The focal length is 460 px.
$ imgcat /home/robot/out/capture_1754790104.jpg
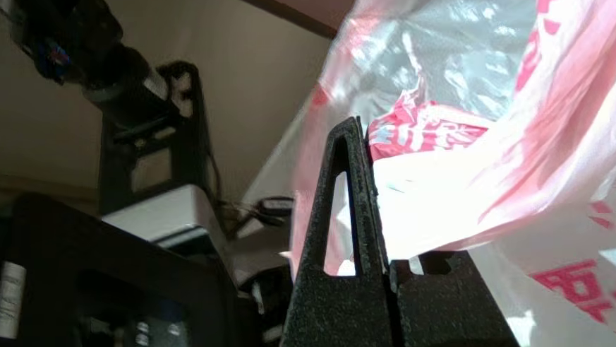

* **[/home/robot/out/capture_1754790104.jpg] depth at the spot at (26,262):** 273 millimetres
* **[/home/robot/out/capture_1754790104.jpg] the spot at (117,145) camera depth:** 613 millimetres
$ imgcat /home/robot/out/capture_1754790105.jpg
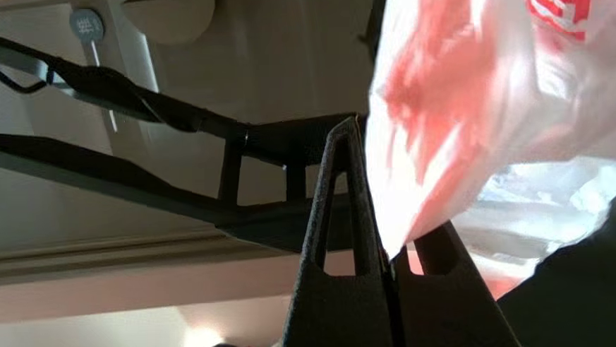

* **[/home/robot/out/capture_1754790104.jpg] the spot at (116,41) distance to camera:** 527 millimetres
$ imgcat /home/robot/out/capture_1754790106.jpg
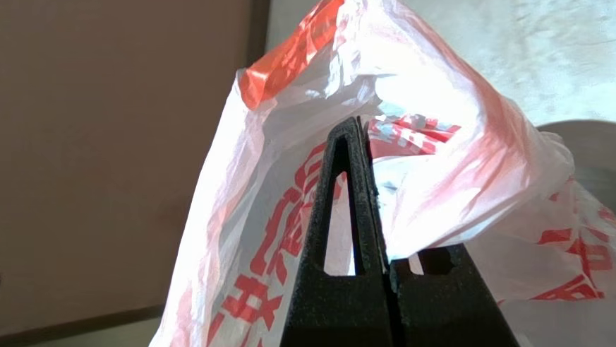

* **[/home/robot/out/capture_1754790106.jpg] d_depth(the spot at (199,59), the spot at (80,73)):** 101 millimetres
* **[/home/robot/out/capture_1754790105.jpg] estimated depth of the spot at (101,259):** 1191 millimetres
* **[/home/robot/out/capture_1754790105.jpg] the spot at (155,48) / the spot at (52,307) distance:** 869 millimetres
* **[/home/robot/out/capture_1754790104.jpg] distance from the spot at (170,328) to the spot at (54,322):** 152 millimetres
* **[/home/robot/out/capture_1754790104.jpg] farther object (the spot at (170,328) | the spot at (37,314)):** The spot at (170,328)
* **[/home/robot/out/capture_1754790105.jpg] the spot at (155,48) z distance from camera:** 835 millimetres
